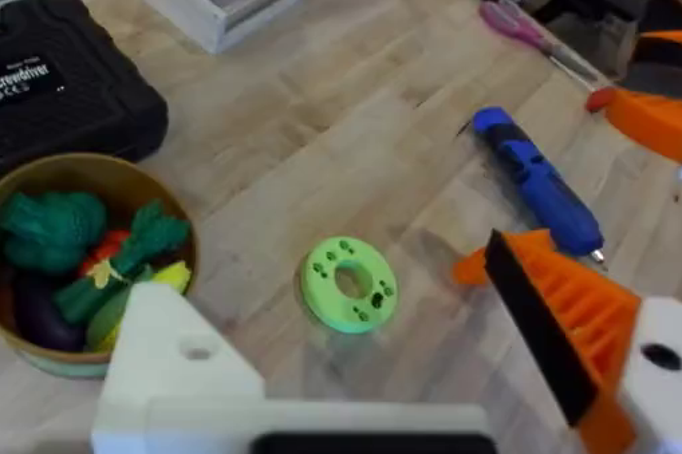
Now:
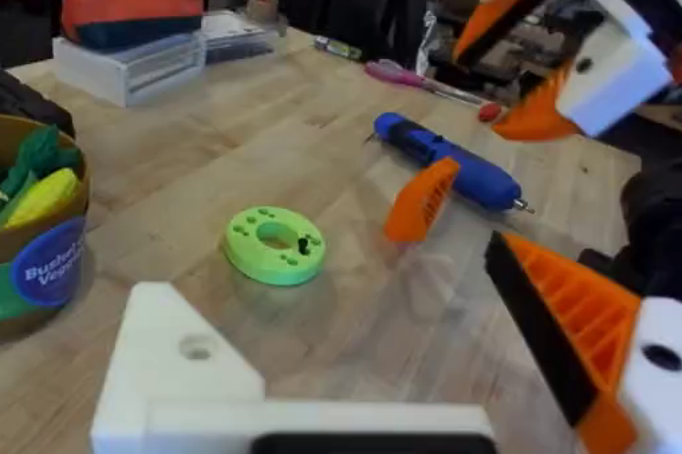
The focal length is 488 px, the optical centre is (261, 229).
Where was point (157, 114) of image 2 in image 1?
[247, 70]
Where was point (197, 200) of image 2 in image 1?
[280, 208]
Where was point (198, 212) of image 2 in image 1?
[280, 226]
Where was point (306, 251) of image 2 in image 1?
[378, 305]
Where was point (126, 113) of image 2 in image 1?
[215, 63]
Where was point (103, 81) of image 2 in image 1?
[195, 21]
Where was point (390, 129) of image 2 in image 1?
[489, 130]
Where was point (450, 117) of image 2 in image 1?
[556, 101]
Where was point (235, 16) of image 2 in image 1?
out of view
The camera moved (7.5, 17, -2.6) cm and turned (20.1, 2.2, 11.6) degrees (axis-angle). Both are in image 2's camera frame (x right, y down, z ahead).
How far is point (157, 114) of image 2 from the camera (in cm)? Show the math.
Match in image 1: (247, 70)
Lens distortion: small
Corrected for the turn = (247, 70) rotated by (-20.1, -2.2, -11.6) degrees = (216, 253)
Parallax in y = 253 - 114 = 139 px
Pixels from centre = 253 - 229 = 24 px
Depth = (focal length · move down - pixels from centre · move ahead) / parallax = (488 · 17 - 24 · (-2.6)) / 139 = (8296 - (-62.4)) / 139 = 8358.4 / 139 = 60.1 cm
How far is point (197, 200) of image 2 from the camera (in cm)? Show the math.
Match in image 1: (280, 208)
Lens distortion: small
Corrected for the turn = (280, 208) rotated by (-20.1, -2.2, -11.6) degrees = (275, 381)
Parallax in y = 381 - 200 = 181 px
Pixels from centre = 381 - 229 = 152 px
Depth = (focal length · move down - pixels from centre · move ahead) / parallax = (488 · 17 - 152 · (-2.6)) / 181 = (8296 - (-395.2)) / 181 = 8691.2 / 181 = 48.0 cm
